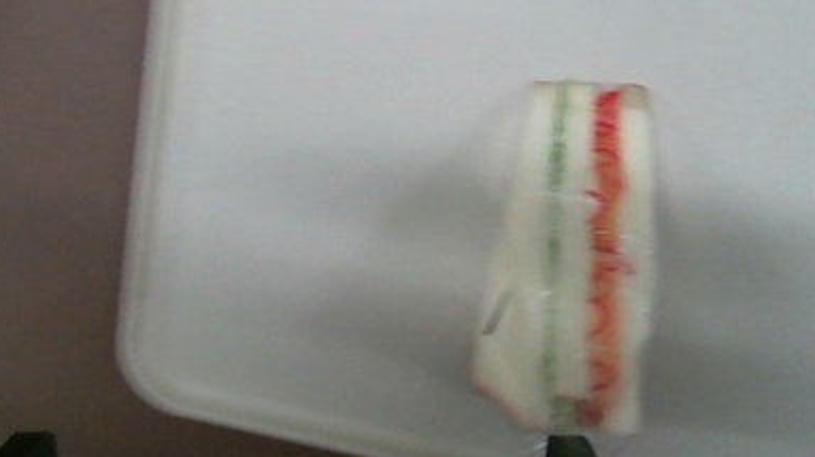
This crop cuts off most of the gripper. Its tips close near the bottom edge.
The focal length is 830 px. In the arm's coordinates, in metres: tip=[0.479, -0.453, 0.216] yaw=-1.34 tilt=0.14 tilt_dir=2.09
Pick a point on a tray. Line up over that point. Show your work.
Tray: at (303, 86)
Going straight down, the gripper lands at: (403, 199)
Offset right in the picture ≈ -0.044 m
Offset up in the picture ≈ 0.052 m
Picture right, in the arm's axes = (cos(yaw), sin(yaw)) = (cos(-1.34), sin(-1.34)) = (0.229, -0.973)
Picture up, in the arm's axes = (-sin(yaw), cos(yaw)) = (0.973, 0.229)
Move = offset right · picture right + offset up · picture up = -0.044 · (0.229, -0.973) + 0.052 · (0.973, 0.229) = (0.041, 0.055) m
Target = tip + move = (0.479, -0.453) + (0.041, 0.055) = (0.520, -0.398) m
Distance to move = √(0.041² + 0.055²) = 0.069 m
Lined up before moving (within 0.02 m)? 0.069 ≥ 0.02, so no
